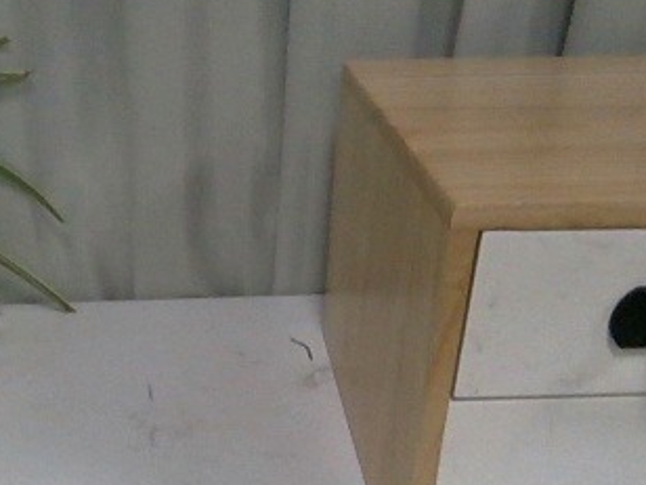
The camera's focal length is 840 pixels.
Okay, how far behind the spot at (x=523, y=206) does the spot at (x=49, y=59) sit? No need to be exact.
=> About 25 centimeters
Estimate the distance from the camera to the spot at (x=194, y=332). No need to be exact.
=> About 65 centimeters
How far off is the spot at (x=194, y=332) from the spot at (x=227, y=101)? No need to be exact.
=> About 18 centimeters
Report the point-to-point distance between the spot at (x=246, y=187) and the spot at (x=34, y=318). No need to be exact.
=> About 20 centimeters
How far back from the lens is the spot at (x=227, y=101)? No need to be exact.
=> About 63 centimeters
